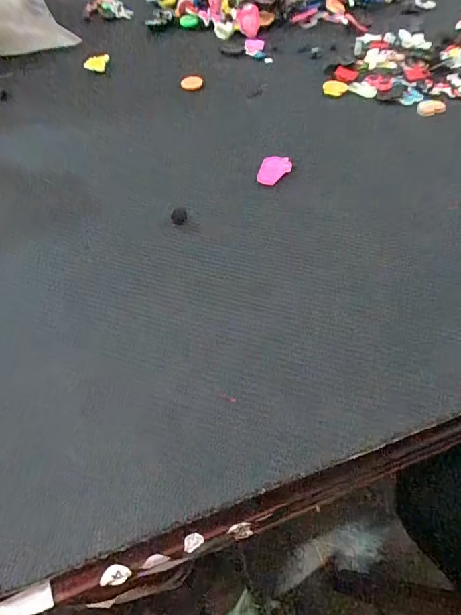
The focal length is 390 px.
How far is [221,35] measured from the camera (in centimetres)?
47.5

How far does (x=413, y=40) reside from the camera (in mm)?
427

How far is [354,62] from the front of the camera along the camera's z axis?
1.336 ft

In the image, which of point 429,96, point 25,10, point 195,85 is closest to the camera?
point 429,96

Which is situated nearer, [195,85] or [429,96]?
[429,96]

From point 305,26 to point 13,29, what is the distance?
34.5 centimetres

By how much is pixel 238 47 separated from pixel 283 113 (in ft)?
0.379

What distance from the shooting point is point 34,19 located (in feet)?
1.466

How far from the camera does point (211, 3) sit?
1.648ft

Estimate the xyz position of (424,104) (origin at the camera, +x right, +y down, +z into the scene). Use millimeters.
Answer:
(175, -184, 353)

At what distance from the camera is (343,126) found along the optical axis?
0.389m

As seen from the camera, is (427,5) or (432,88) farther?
(427,5)

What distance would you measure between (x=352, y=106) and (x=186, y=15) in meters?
0.289

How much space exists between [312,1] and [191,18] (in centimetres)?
15.3

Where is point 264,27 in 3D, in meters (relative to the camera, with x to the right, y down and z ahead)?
(0.040, -0.332, 0.464)

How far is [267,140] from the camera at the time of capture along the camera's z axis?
43.9 cm

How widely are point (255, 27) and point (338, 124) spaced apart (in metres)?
0.189

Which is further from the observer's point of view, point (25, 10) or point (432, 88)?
point (25, 10)

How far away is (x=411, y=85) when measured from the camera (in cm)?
37.2

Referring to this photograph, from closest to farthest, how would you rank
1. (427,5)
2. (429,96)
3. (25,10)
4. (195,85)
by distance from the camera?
(429,96) < (195,85) < (25,10) < (427,5)

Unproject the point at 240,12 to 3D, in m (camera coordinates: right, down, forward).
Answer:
(0.012, -0.362, 0.480)

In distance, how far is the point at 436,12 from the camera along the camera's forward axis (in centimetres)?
47.1

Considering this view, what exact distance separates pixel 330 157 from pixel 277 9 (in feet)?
0.741
